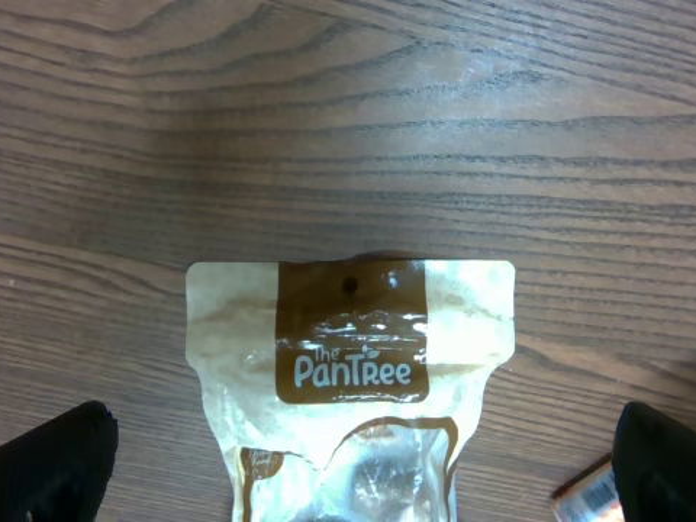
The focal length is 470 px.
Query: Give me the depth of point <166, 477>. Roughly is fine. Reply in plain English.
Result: The range from the camera to point <166, 477> is 0.27 metres.
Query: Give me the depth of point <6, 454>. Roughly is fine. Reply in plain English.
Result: The range from the camera to point <6, 454> is 0.07 metres.
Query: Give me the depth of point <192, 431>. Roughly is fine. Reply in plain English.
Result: The range from the camera to point <192, 431> is 0.26 metres.
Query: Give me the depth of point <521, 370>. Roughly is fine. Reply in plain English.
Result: The range from the camera to point <521, 370> is 0.24 metres.
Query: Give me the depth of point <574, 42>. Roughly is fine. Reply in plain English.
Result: The range from the camera to point <574, 42> is 0.20 metres.
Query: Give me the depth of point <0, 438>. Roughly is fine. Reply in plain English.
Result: The range from the camera to point <0, 438> is 0.26 metres.
